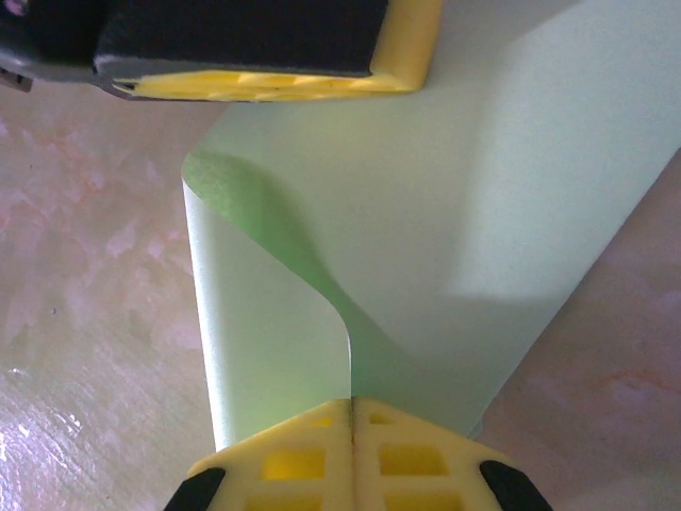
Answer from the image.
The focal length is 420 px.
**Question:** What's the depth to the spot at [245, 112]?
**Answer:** ~11.4 centimetres

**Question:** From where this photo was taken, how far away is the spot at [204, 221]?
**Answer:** ~11.7 centimetres

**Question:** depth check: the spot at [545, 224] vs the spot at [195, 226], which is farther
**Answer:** the spot at [195, 226]

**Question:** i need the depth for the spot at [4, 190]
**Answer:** ~15.6 centimetres

